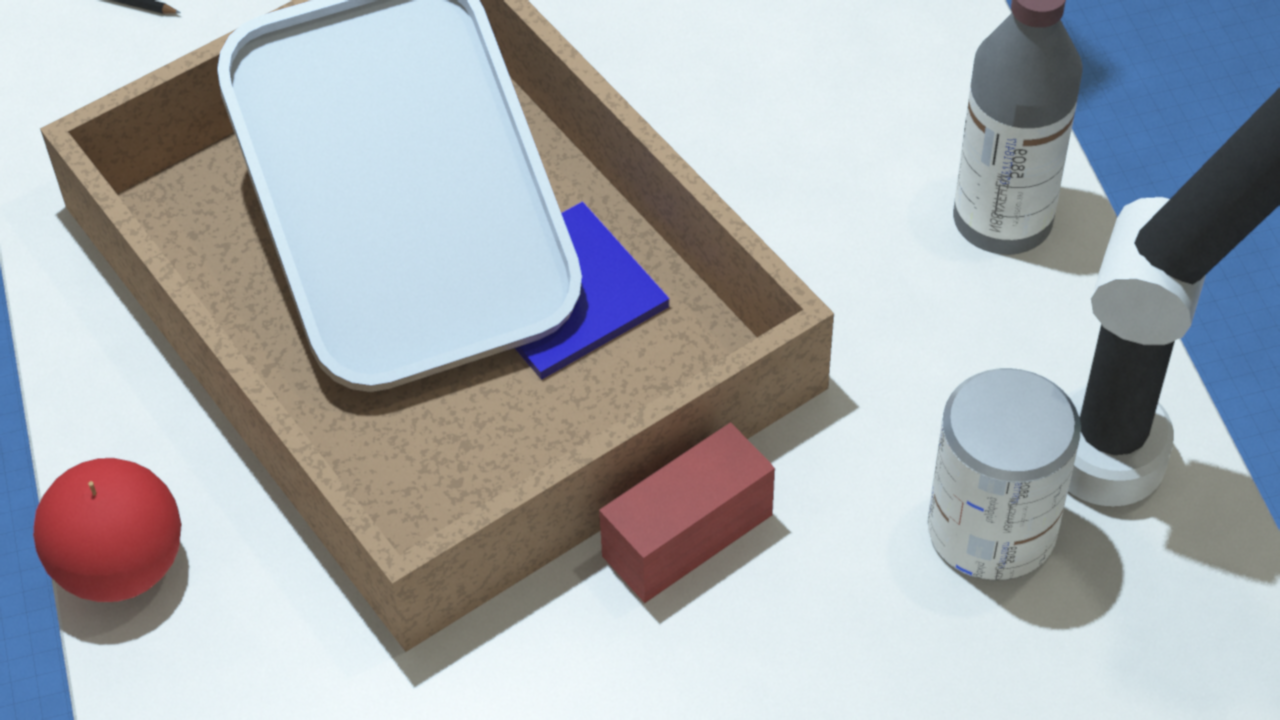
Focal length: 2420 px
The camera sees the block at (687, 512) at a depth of 4 ft.
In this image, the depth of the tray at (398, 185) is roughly 5 ft.
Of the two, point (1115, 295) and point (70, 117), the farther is point (70, 117).
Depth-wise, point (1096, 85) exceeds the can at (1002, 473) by 4 ft.
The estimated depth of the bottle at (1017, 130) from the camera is 5 ft.
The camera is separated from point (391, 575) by 4 ft.
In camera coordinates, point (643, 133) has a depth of 5 ft.
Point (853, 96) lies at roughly 5 ft from the camera.
